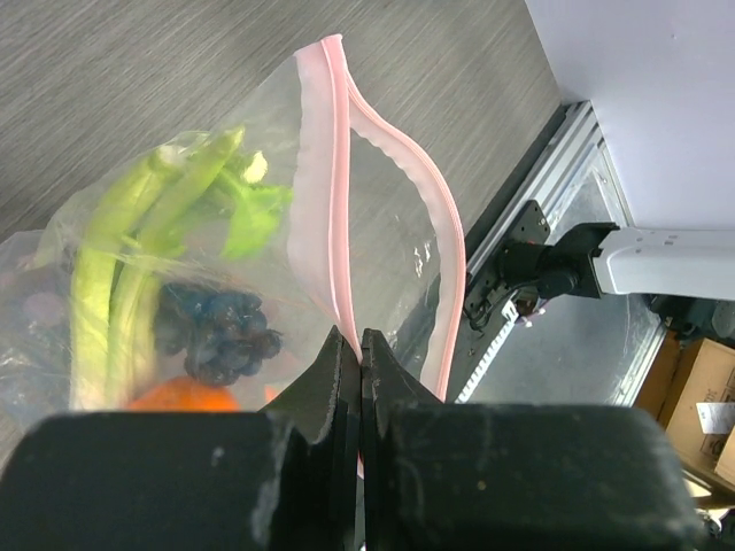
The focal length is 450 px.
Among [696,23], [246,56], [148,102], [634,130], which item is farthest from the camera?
[634,130]

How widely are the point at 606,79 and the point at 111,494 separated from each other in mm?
806

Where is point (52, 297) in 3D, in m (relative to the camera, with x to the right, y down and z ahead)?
(-0.239, 0.015, 0.337)

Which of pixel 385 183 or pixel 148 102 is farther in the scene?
pixel 385 183

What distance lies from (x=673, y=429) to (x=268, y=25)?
1345 mm

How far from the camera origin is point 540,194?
2.166 ft

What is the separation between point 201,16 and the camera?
35.9 cm

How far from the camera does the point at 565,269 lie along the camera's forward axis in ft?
1.689

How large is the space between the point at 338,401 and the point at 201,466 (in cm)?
5.5

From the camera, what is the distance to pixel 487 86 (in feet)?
1.863

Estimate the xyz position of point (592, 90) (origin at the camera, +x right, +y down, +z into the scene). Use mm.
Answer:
(348, -293, 697)

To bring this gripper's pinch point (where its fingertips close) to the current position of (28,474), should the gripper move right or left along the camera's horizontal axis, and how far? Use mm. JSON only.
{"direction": "left", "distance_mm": 20}

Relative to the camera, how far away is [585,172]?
0.722 metres

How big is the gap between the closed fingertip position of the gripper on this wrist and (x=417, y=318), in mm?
401

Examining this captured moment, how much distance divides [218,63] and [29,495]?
0.405m

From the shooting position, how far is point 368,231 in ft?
1.585

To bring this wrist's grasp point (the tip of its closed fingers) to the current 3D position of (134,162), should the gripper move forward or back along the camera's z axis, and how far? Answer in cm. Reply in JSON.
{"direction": "forward", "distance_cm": 19.5}

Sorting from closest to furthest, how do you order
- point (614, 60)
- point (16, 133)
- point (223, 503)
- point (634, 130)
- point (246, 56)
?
1. point (223, 503)
2. point (16, 133)
3. point (246, 56)
4. point (614, 60)
5. point (634, 130)

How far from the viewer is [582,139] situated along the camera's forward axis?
2.340ft

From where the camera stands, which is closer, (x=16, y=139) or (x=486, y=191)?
(x=16, y=139)

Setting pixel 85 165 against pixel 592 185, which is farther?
pixel 592 185

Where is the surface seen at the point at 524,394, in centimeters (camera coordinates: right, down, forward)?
(24.0, 18.0, 69.4)

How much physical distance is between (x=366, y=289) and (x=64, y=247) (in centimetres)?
27.7

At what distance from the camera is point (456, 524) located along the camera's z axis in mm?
29

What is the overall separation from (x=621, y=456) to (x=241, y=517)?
27 millimetres

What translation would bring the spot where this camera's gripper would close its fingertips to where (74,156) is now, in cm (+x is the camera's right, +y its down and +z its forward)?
(-20.8, -10.5, 17.1)

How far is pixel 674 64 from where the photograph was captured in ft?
1.971
